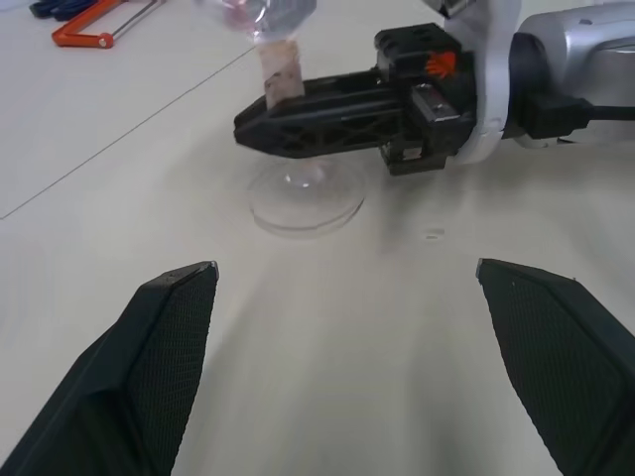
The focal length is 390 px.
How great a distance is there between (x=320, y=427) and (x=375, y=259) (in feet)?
0.27

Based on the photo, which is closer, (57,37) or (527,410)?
(527,410)

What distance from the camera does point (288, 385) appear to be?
14.8 centimetres

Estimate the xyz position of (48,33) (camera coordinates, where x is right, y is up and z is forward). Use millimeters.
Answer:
(-298, 230, 421)

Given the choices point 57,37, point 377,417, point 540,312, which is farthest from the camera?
point 57,37

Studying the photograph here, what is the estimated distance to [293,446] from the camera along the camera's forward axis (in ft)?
0.43

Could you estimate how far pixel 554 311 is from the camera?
0.07 metres

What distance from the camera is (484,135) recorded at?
15.0cm

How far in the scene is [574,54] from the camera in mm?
152

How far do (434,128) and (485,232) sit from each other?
76 millimetres

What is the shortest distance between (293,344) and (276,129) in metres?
0.09

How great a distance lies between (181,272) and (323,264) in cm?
10.2

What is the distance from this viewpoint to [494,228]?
0.640ft

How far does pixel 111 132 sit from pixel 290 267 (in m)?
0.18

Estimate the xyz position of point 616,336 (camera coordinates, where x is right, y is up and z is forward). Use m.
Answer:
(0.049, -0.016, 0.063)

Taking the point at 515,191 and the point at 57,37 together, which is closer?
the point at 515,191

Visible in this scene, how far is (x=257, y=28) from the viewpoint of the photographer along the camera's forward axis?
0.15 metres

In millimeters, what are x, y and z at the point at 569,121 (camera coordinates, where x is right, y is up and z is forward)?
(101, 48, 153)

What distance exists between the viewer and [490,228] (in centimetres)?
19.5

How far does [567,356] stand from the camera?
68 mm

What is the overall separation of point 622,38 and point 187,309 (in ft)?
0.62

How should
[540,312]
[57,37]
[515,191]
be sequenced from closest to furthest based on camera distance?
[540,312]
[515,191]
[57,37]

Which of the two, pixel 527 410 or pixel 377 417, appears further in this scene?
pixel 377 417
